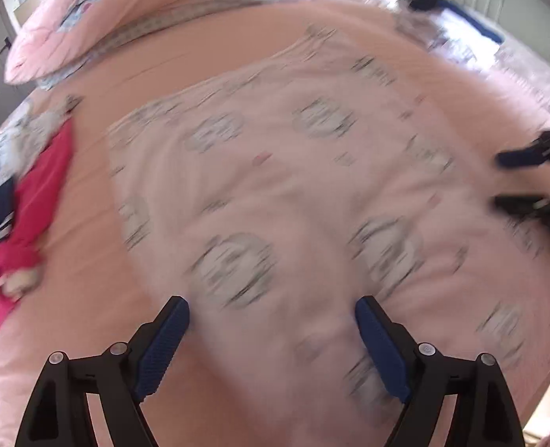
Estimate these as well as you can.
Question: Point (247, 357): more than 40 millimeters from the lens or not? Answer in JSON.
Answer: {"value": true}

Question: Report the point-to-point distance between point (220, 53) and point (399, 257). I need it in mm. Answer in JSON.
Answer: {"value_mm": 309}

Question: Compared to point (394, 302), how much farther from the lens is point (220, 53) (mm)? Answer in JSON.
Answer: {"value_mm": 156}

